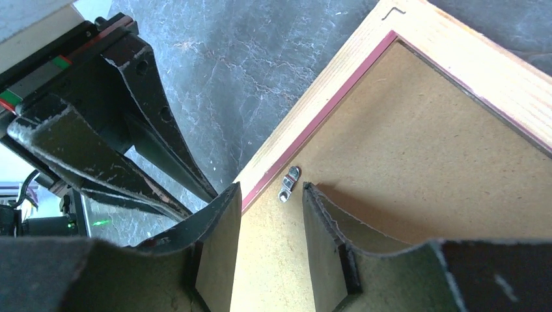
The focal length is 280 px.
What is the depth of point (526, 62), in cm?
10.6
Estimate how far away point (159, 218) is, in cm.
28.7
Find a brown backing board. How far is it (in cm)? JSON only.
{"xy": [411, 157], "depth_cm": 12.4}
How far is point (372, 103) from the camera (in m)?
0.137
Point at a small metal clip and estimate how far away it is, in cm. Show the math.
Location: (292, 177)
Edge pixels: (280, 200), (297, 166)
Size in pixels = sqrt((297 - 280)^2 + (200 - 166)^2) = 38 px
Physical size ≈ 2.3 cm
Distance = focal length * physical size / size in pixels = 280 * 2.3 / 38 = 16.9 cm
